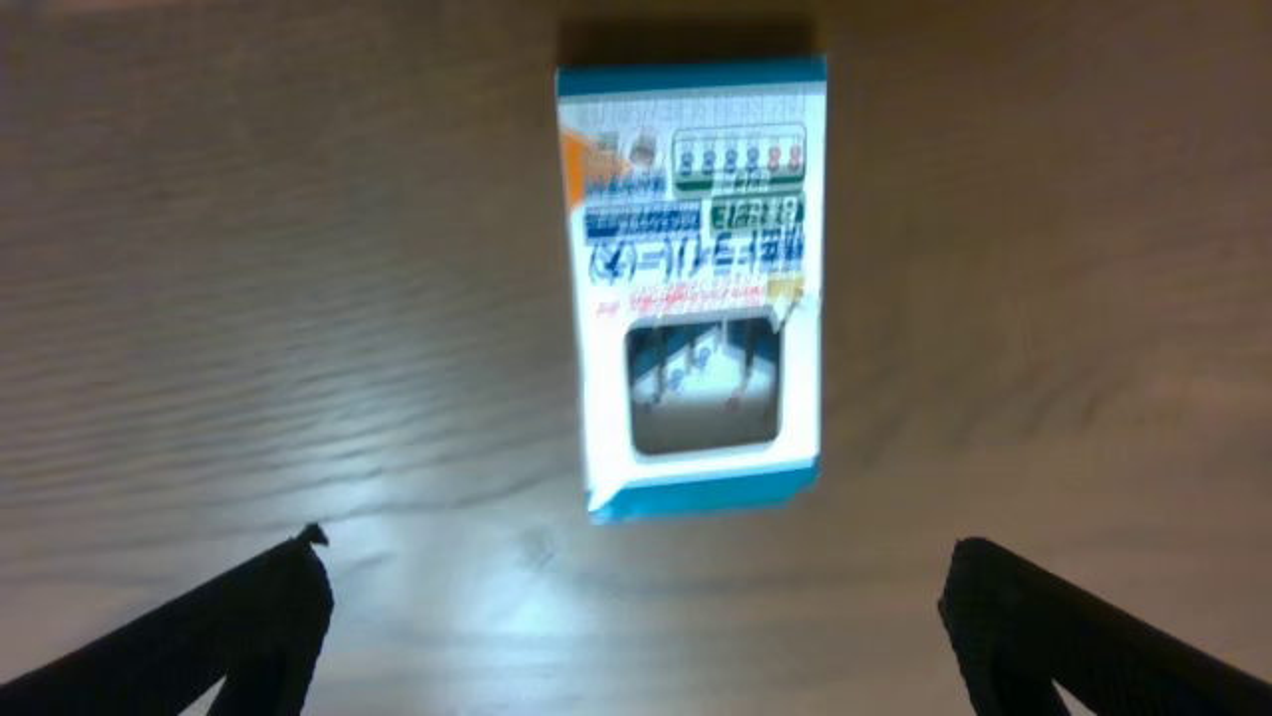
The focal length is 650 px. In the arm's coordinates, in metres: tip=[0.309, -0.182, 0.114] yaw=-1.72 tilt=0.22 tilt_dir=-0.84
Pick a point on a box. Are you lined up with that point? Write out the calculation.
Box: at (690, 138)
Going straight down, the gripper lands at: (582, 384)
Gap right in the image ≈ 0.031 m
Gap up in the image ≈ 0.071 m
Image right, in the arm's axes = (cos(yaw), sin(yaw)) = (cos(-1.72), sin(-1.72)) = (-0.149, -0.989)
Image up, in the arm's axes = (-sin(yaw), cos(yaw)) = (0.989, -0.149)
Move = gap right × image right + gap up × image up = 0.031 × (-0.149, -0.989) + 0.071 × (0.989, -0.149) = (0.066, -0.041) m
Target = tip + move = (0.309, -0.182) + (0.066, -0.041) = (0.375, -0.223) m
Length of the move = √(0.066² + (-0.041)²) = 0.078 m
Lined up (within 0.02 m)? 0.078 ≥ 0.02, so no
